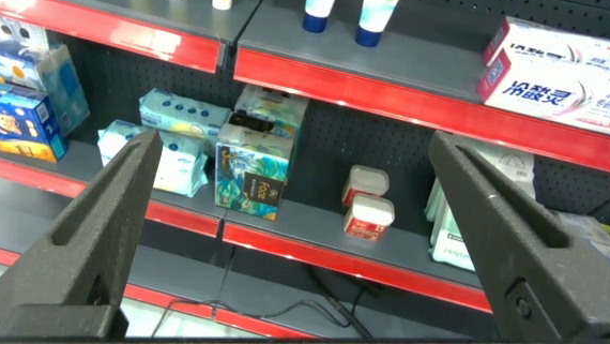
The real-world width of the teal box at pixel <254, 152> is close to 0.13 m.
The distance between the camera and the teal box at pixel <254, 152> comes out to 0.61 m.
